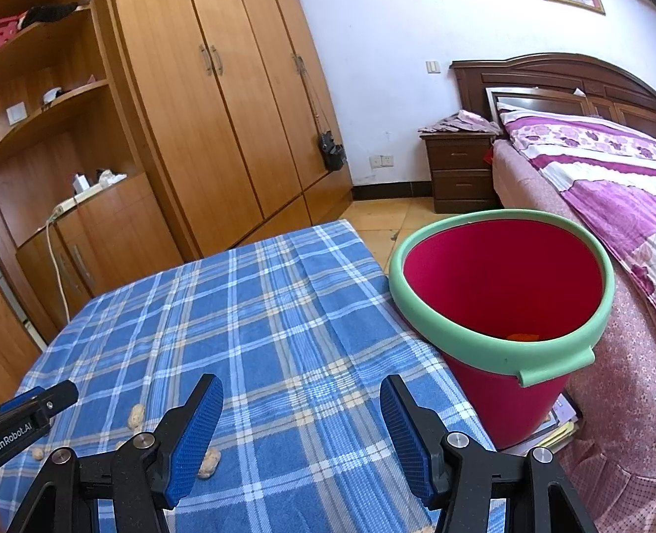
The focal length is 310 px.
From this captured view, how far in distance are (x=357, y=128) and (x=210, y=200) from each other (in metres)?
1.477

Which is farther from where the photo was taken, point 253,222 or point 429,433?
point 253,222

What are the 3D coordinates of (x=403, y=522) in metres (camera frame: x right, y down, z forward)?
(0.046, 0.138, 0.120)

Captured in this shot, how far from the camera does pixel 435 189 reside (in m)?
1.803

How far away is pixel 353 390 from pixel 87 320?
1.676ft

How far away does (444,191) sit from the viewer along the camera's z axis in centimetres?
178.8

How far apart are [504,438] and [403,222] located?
5.522 ft

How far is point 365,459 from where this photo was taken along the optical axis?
0.164 m

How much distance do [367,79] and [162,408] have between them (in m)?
2.255

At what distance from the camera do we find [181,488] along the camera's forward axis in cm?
5.9

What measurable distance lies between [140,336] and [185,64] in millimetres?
1043

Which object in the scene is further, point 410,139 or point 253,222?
point 410,139

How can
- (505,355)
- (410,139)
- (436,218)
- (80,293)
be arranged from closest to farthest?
1. (505,355)
2. (80,293)
3. (436,218)
4. (410,139)

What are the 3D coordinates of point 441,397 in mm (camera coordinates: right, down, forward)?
(81, 89, 190)

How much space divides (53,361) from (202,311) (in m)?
0.302

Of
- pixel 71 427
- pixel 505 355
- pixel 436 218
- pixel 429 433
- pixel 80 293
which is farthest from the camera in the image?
pixel 436 218

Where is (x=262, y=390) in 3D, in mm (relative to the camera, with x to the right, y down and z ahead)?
(-54, 102, 234)

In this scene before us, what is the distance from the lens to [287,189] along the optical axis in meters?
1.518

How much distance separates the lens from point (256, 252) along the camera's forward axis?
1.626ft

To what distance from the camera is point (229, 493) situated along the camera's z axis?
15.3 cm

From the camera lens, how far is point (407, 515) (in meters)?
0.124

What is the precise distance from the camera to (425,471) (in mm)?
63

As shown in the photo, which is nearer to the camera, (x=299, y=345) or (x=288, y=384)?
(x=288, y=384)
